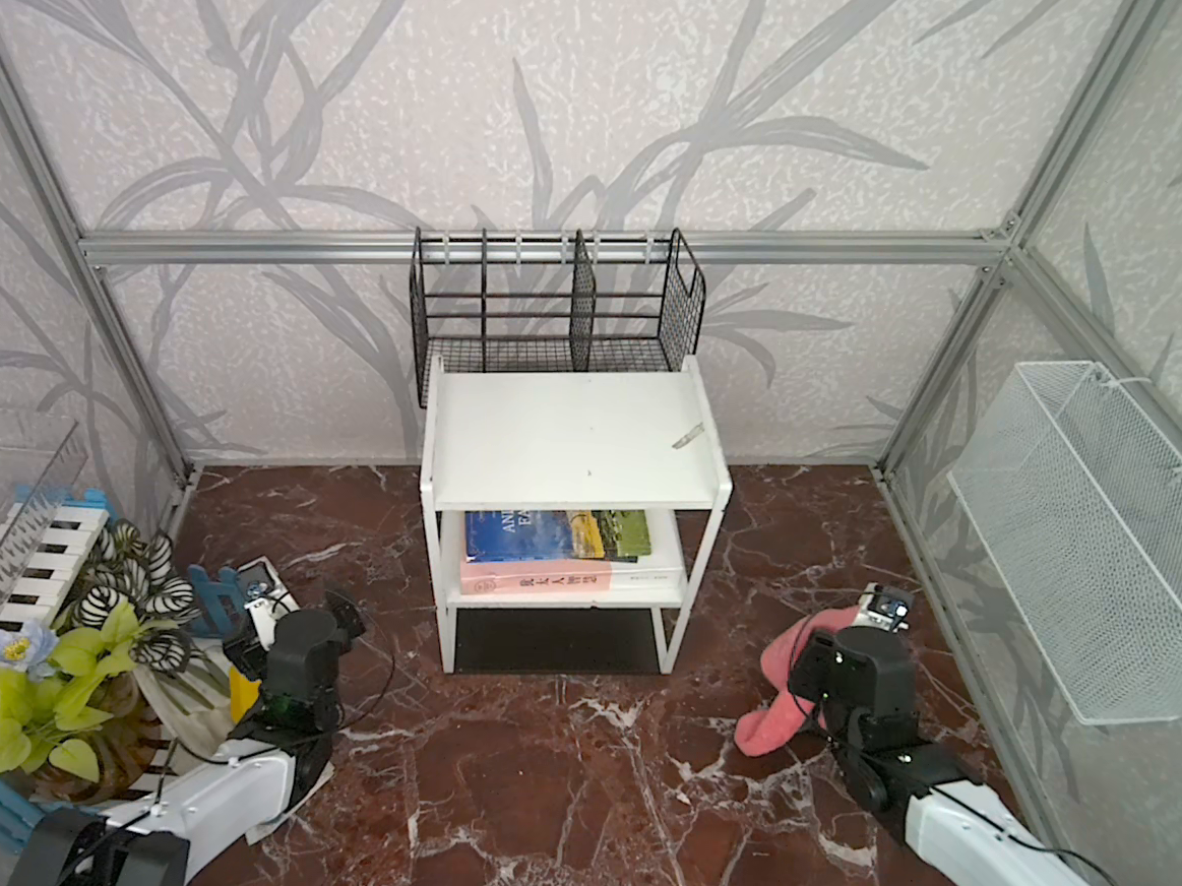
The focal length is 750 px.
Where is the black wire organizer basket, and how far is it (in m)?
(613, 295), 1.053 m
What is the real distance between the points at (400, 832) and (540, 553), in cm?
36.0
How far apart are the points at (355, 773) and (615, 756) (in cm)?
31.8
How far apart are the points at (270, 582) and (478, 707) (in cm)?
33.3
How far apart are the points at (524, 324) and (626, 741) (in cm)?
59.4
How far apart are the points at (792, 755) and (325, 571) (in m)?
0.678
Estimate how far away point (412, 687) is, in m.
0.980
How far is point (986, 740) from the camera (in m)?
0.933
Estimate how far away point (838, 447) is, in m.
1.267
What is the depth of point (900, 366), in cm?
114.2
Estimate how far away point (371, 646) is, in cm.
102.4
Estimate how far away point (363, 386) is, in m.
1.164
